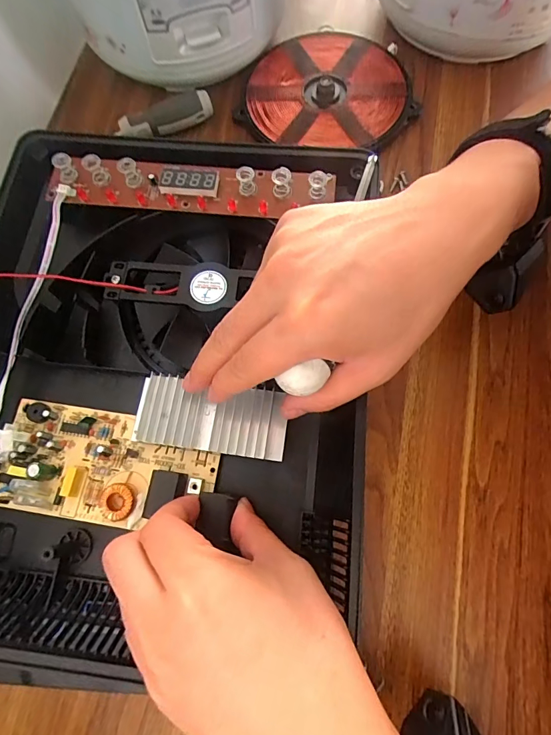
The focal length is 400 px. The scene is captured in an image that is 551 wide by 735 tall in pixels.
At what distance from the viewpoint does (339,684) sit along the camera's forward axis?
6.18 inches

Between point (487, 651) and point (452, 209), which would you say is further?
point (487, 651)

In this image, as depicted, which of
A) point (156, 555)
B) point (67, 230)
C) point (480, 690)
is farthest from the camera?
point (67, 230)

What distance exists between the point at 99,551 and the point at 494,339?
1.078ft

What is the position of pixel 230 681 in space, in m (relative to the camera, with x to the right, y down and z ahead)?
(-0.017, 0.120, 0.152)

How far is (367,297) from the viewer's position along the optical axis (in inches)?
6.88

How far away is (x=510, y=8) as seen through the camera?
13.25 inches

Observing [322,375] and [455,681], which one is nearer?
[322,375]

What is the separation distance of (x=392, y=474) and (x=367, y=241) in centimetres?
18.0

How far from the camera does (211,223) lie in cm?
30.9

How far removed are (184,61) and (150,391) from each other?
308mm

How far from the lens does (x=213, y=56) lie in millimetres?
366

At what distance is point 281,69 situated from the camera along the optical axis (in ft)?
1.317

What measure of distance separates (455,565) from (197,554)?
19.3 cm

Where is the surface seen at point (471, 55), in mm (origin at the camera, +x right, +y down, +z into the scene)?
(191, -304, 388)

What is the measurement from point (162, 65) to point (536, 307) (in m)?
0.393

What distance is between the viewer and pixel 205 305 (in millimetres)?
270

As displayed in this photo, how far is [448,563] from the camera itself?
274 mm

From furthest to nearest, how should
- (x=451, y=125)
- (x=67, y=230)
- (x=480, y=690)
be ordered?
(x=451, y=125), (x=67, y=230), (x=480, y=690)

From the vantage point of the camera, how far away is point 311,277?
17.6 centimetres

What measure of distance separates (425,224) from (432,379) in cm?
15.4

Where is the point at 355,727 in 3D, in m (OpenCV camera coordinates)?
(0.030, 0.136, 0.150)

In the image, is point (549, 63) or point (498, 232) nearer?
point (498, 232)
